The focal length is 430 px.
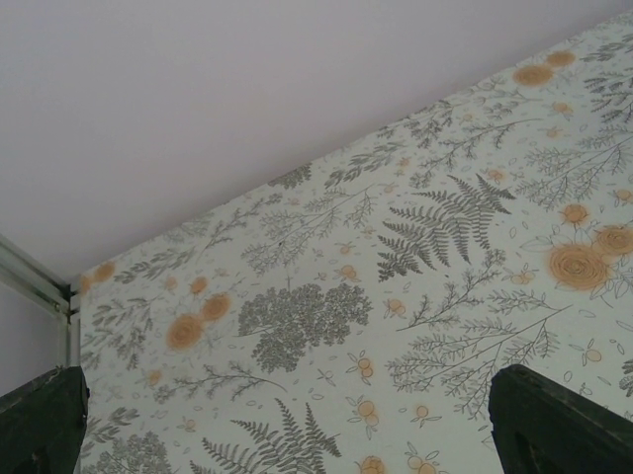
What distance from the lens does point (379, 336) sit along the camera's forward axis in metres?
0.38

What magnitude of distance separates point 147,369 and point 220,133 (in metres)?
0.26

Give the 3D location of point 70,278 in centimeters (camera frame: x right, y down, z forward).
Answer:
(-32.3, 5.5, 53.4)

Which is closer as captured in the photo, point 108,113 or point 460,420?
point 460,420

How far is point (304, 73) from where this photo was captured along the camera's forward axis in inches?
18.10

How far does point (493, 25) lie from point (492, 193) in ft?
0.70

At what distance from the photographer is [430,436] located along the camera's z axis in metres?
0.32

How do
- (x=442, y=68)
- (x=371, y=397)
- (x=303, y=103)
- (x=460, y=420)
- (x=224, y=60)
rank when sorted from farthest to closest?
(x=442, y=68) > (x=303, y=103) > (x=224, y=60) > (x=371, y=397) > (x=460, y=420)

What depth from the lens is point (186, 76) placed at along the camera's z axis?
1.355ft

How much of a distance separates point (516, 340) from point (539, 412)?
0.982ft

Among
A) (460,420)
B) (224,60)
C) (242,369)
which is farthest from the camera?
(224,60)

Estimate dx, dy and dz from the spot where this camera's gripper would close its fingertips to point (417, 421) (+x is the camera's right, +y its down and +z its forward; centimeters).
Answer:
(8.3, 10.6, 23.7)

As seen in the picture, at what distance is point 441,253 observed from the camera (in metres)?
0.41

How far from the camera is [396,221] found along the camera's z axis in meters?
0.45

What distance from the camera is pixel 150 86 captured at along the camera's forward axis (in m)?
0.41

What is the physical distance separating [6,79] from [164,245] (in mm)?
235

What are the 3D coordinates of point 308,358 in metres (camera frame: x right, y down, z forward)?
(-0.008, 0.108, 0.381)

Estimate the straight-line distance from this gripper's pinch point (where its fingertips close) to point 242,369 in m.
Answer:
0.31

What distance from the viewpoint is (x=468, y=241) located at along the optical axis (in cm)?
41.4

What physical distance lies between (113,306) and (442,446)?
36.6 cm

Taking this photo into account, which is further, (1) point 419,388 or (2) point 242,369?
(2) point 242,369

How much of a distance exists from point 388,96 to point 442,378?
0.33m

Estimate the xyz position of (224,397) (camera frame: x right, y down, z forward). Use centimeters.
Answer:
(-8.3, 14.4, 37.8)

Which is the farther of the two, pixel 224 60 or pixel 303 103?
pixel 303 103

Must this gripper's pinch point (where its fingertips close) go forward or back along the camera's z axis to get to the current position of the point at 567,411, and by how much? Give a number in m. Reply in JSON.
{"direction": "back", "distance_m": 0.022}

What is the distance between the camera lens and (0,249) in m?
0.45

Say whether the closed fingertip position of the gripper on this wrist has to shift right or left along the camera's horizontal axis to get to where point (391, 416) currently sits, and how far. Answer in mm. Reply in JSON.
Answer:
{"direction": "right", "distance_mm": 64}
